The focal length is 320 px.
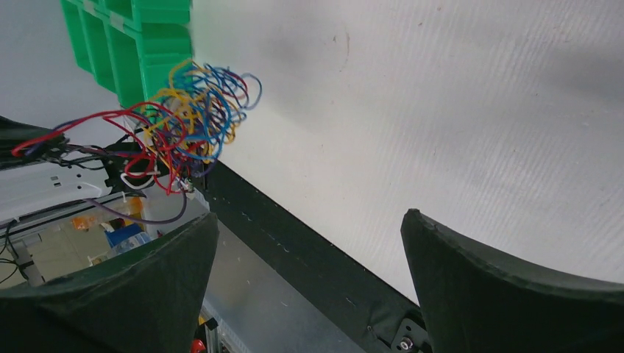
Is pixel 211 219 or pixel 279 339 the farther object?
pixel 279 339

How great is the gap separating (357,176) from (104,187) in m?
0.44

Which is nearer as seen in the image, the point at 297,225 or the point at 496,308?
the point at 496,308

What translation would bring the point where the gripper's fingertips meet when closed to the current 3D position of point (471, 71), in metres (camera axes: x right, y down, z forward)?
(0.122, -0.095, 0.083)

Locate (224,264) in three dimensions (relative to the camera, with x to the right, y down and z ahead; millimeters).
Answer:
(-178, 187, 665)

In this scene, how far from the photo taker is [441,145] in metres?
0.27

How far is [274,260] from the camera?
516 mm

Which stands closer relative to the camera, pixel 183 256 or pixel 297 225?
pixel 183 256

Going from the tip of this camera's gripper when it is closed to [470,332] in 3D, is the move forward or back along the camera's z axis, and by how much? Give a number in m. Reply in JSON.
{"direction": "back", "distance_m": 0.064}

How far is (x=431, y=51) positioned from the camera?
247 mm

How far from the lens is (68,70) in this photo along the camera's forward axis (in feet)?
2.35

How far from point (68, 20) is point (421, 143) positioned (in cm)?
74.6

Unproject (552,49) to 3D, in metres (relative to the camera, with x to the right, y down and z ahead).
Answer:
(0.155, -0.079, 0.197)

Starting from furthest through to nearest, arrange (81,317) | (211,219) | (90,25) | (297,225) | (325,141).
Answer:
(90,25), (297,225), (325,141), (211,219), (81,317)

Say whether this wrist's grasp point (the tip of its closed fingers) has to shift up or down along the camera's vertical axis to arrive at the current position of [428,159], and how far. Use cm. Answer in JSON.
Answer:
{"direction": "up", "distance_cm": 3.2}

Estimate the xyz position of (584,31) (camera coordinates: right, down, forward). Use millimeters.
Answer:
(164, -85, 185)

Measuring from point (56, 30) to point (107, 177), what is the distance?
1.257 feet

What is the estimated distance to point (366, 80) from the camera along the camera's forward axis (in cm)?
29.5

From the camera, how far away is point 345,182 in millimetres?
354

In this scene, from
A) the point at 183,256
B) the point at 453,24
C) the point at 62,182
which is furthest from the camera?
the point at 62,182

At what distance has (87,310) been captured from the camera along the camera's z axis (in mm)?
63

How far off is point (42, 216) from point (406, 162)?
1.773 feet

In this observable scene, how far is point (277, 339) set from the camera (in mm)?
605

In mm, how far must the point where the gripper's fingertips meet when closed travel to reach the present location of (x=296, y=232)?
307

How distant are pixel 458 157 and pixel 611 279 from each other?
129 mm

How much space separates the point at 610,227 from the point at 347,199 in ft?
0.72

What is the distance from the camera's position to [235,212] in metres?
0.56
